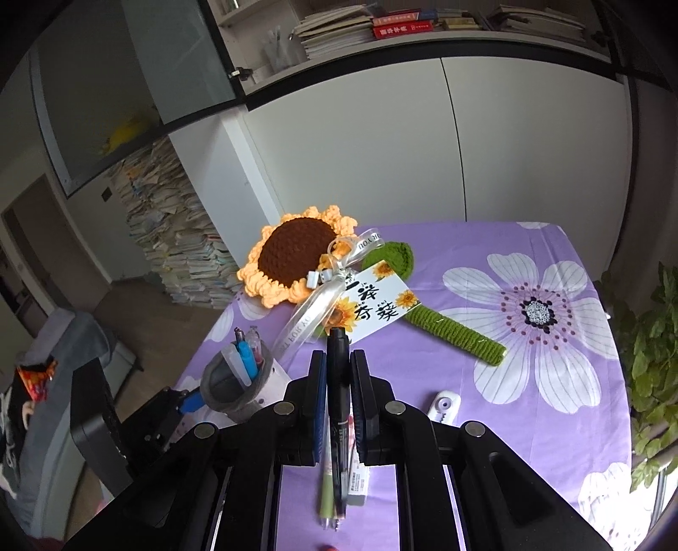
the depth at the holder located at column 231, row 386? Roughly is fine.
Roughly 19 cm.
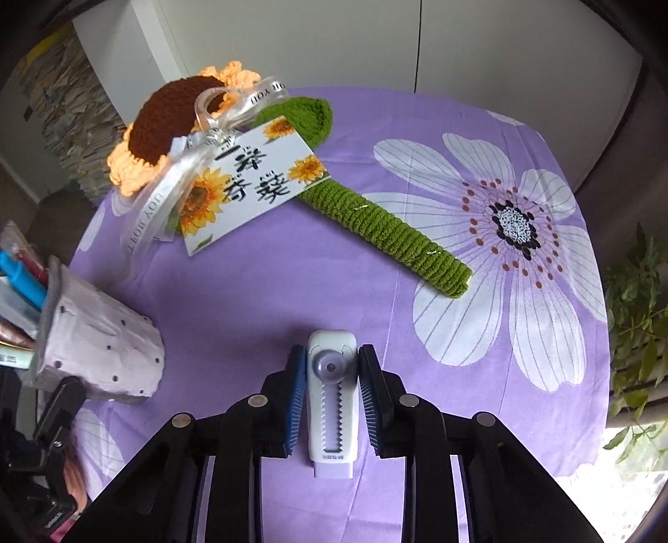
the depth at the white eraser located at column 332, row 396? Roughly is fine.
Roughly 11 cm.
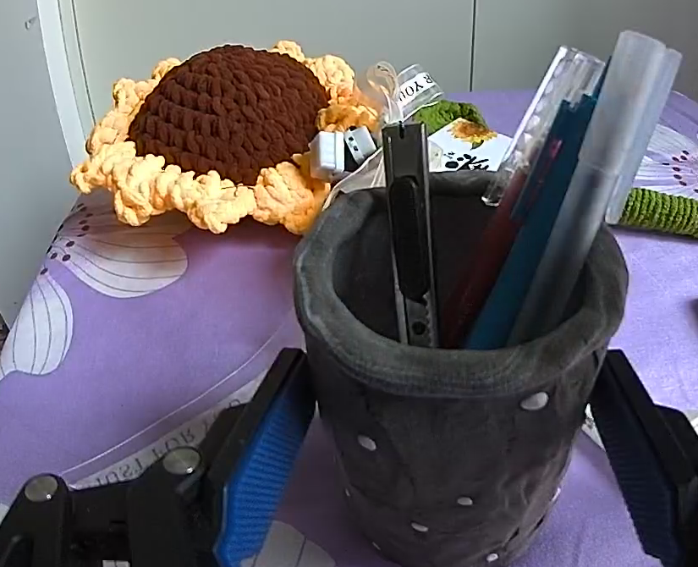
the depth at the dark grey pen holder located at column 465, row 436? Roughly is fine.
Roughly 9 cm.
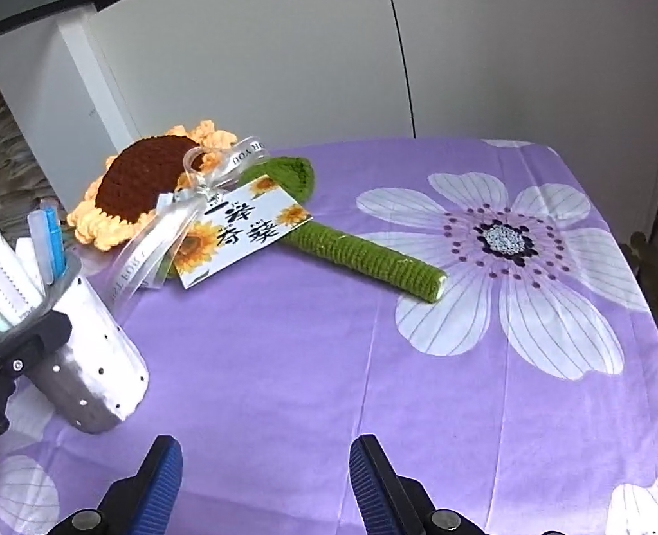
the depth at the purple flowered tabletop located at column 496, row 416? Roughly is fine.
Roughly 18 cm.
